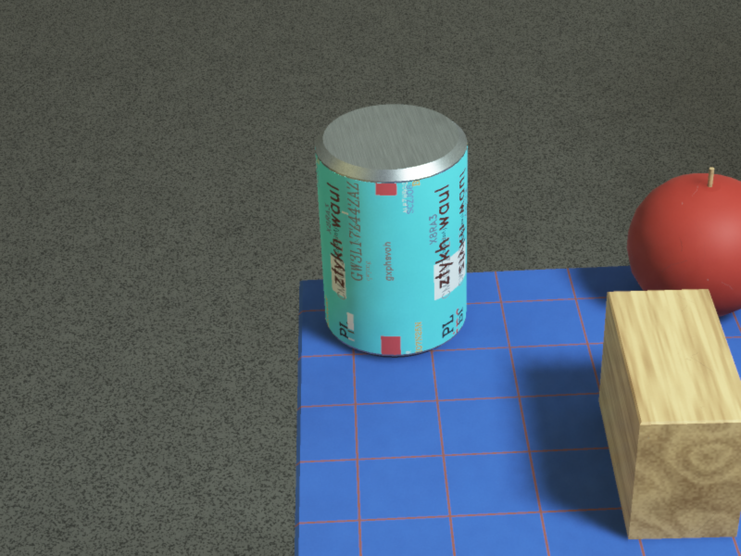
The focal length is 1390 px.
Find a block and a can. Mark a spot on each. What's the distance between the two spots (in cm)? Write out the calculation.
Block: pixel (671, 414), depth ≈ 56.4 cm
Can: pixel (393, 228), depth ≈ 66.0 cm
Gap in the image plane ≈ 13.6 cm
Depth gap = 66.0 − 56.4 = 9.6 cm
Total distance = √(gap in the image plane² + depth gap²) = √(13.6² + 9.6²) = 16.6 cm
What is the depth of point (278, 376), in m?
2.149
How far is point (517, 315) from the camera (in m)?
0.735
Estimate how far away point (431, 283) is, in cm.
68.3
